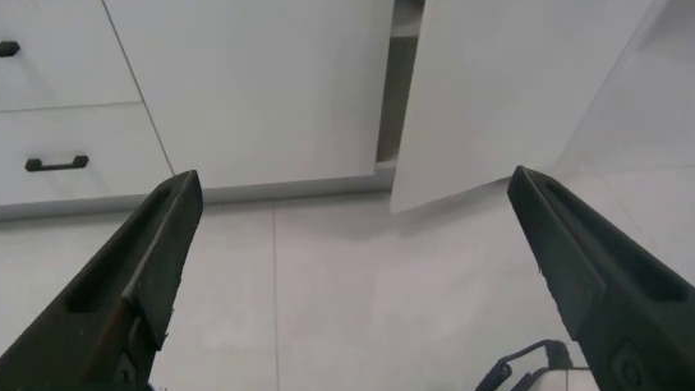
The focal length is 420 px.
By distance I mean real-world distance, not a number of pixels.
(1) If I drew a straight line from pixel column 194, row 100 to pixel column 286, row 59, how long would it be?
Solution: 16.5 centimeters
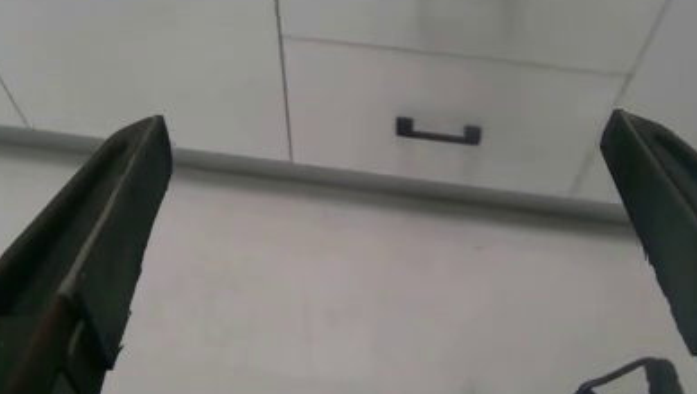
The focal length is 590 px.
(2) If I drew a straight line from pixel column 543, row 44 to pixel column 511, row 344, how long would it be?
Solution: 40.1 centimeters
